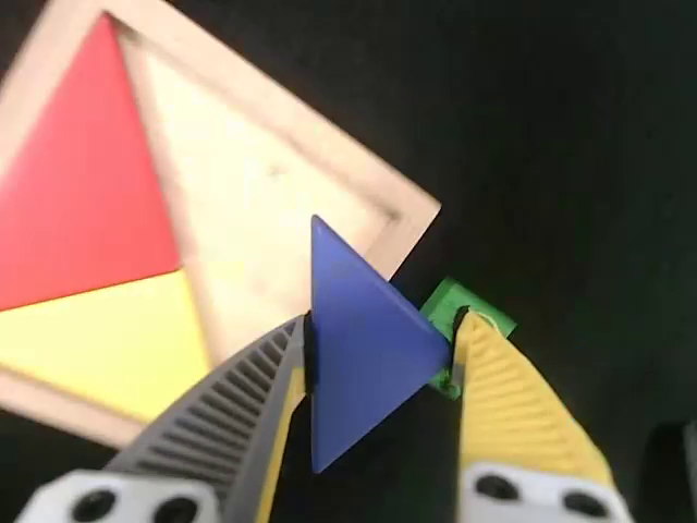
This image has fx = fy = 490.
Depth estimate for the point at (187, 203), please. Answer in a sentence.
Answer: The point at (187, 203) appears at a camera distance of 5.9 inches.
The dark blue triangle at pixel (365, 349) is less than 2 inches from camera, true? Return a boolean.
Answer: false
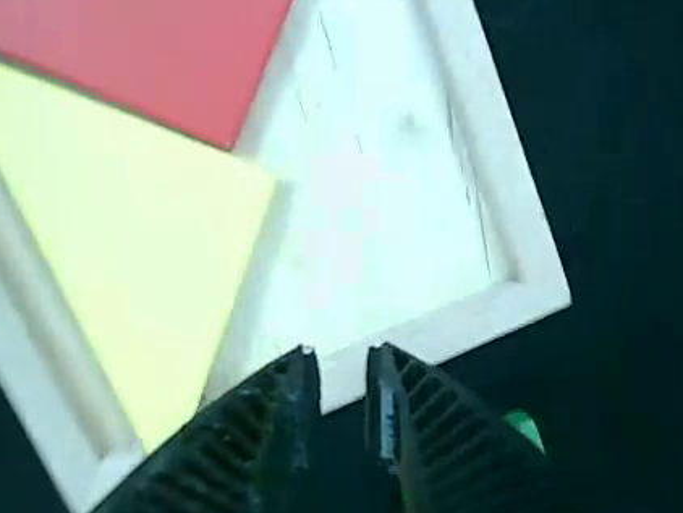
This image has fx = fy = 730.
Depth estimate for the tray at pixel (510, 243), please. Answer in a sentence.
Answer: The tray at pixel (510, 243) appears at a camera distance of 6.6 inches.
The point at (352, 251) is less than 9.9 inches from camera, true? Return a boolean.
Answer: true
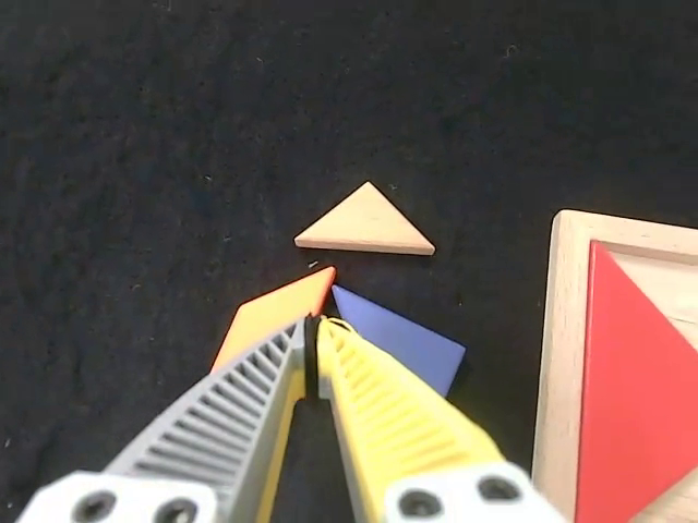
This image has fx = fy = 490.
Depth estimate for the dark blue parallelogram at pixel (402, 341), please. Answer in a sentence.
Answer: The dark blue parallelogram at pixel (402, 341) appears at a camera distance of 6.2 inches.
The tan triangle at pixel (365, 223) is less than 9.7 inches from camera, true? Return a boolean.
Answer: true
